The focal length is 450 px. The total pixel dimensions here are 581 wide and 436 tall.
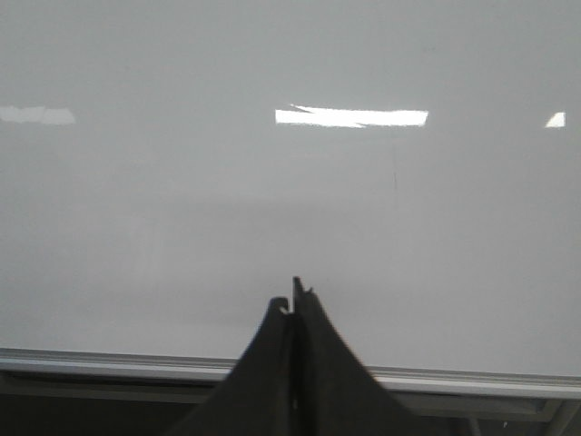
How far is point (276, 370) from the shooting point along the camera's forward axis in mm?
79

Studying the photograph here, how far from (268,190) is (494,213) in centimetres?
17.5

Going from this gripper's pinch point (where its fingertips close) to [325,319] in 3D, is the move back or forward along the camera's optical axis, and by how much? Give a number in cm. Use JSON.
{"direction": "back", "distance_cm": 1.8}

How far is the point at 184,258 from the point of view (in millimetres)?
364

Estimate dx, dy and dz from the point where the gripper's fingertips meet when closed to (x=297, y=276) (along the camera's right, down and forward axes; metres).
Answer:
(0.005, 0.024, 0.245)

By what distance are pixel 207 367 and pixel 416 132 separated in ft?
0.85

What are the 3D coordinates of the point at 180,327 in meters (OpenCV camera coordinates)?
(-0.090, 0.100, 0.376)

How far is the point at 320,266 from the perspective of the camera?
360mm

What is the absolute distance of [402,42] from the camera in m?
0.33

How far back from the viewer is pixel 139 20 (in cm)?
34.0

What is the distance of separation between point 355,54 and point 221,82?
10.3 cm

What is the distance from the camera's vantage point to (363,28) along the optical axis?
329mm

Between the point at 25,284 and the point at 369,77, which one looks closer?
the point at 369,77

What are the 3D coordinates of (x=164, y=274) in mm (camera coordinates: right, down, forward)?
(-101, 55, 368)

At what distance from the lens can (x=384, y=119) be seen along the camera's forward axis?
338mm

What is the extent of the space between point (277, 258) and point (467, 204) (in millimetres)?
154

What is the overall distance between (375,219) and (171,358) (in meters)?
0.21

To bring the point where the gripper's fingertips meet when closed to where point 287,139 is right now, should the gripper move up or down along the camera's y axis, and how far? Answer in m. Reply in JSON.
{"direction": "up", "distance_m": 0.084}

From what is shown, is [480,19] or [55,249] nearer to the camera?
[480,19]

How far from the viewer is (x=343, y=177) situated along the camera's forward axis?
0.35m

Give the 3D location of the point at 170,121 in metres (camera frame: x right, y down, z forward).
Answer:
(-0.091, -0.067, 0.348)

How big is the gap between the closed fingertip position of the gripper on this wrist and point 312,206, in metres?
0.24

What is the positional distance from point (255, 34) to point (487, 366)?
12.64 inches

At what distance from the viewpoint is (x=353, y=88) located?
0.34m
